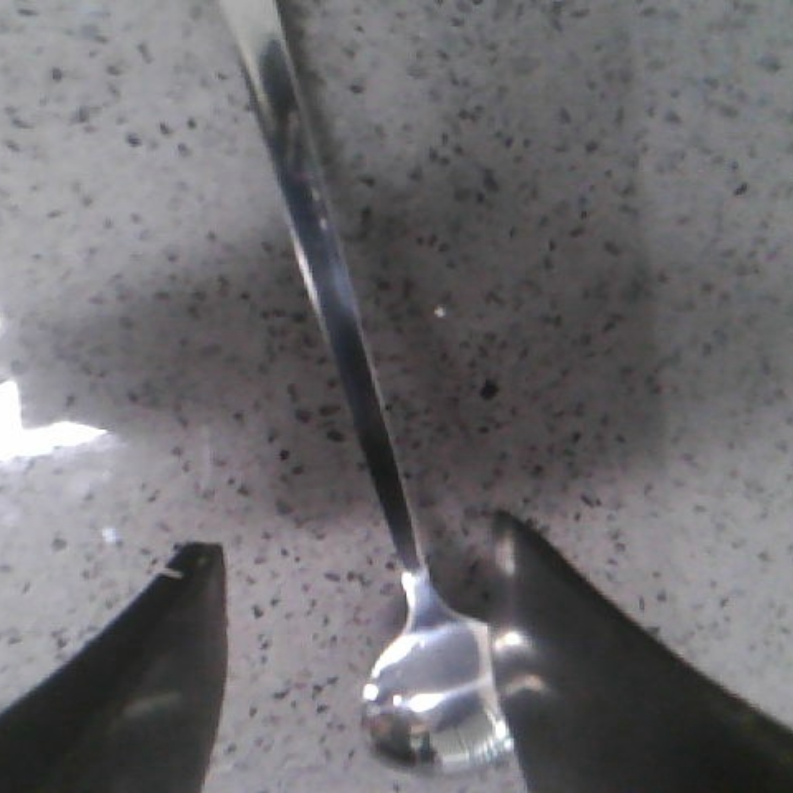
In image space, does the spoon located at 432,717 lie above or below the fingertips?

below

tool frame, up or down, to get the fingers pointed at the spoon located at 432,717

down

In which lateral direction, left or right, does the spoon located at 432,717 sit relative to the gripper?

right

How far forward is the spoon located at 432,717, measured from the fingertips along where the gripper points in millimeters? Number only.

30

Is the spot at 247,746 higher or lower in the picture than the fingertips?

lower

